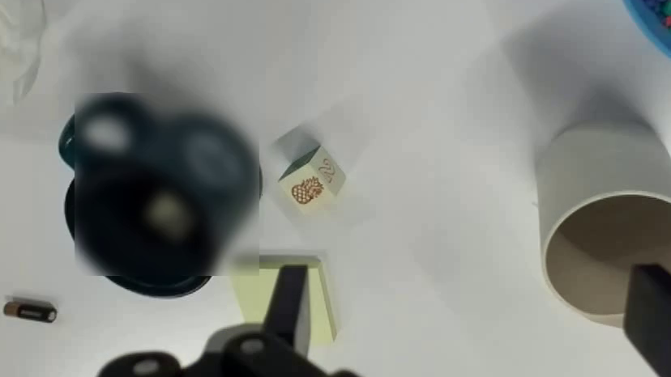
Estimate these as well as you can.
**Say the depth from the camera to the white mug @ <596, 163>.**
The white mug @ <596, 163> sits about 30.7 cm away.

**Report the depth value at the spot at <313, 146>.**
Estimated at 41.8 cm.

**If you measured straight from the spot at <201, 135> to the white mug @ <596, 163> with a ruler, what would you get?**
They're about 24.2 cm apart.

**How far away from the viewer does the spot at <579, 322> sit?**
43.7 cm, roughly.

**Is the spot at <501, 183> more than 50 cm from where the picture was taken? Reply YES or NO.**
NO

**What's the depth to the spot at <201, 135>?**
Estimated at 39.6 cm.

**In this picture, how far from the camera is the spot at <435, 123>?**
38.5 cm, roughly.

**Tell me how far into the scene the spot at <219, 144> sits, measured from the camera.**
That's 40.1 cm.

